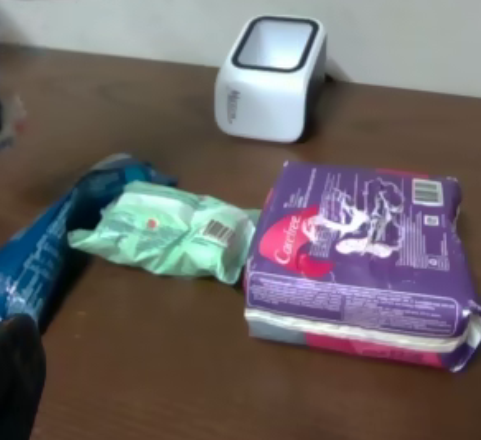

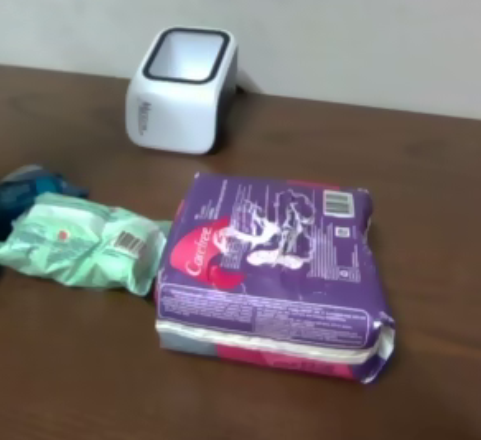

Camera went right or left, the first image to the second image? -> right
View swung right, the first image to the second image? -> yes
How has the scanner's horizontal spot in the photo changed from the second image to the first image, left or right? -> right
